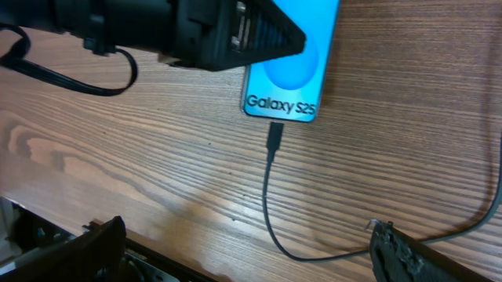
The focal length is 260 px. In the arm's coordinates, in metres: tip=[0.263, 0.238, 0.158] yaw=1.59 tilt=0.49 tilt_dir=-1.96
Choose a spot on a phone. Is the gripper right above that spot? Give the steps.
Phone: pixel (285, 79)
Spot straight below the gripper: (326, 139)
Gap right in the picture ≈ -0.030 m
Gap up in the picture ≈ 0.056 m
Picture right, in the arm's axes = (cos(yaw), sin(yaw)) = (cos(1.59), sin(1.59)) = (-0.019, 1.000)
Picture up, in the arm's axes = (-sin(yaw), cos(yaw)) = (-1.000, -0.019)
Move = gap right * picture right + gap up * picture up = -0.030 * (-0.019, 1.000) + 0.056 * (-1.000, -0.019) = (-0.055, -0.031) m
Goal = tip + move = (0.263, 0.238) + (-0.055, -0.031) = (0.208, 0.207) m
Length of the move = sqrt((-0.055)^2 + (-0.031)^2) = 0.063 m
Lined up (within 0.02 m)? 0.063 >= 0.02, so no
